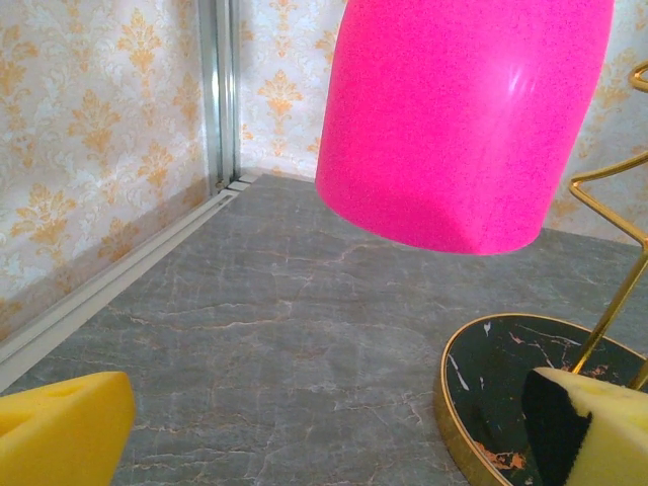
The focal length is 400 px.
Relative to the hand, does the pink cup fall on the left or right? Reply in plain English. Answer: In this image, the pink cup sits on the gripper's right.
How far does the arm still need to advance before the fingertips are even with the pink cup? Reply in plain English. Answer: The along-axis distance from the fingertips to the pink cup works out to 0.037 m.
